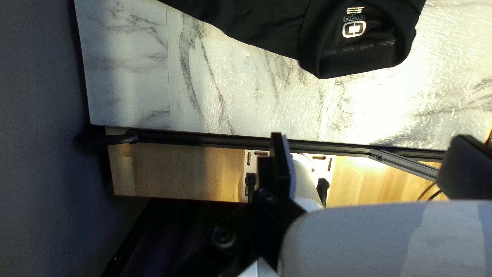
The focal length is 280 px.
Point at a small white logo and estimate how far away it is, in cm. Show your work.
Pixel: (354, 27)
Endpoints: (342, 30), (365, 27)
Size in pixels = sqrt((365 - 342)^2 + (30 - 27)^2) = 23 px
Real size: about 3.9 cm
Depth = focal length * real size / size in pixels = 280 * 3.9 / 23 = 47.5 cm
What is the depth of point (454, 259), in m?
0.062
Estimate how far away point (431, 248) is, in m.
0.064
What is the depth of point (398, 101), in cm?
51.8
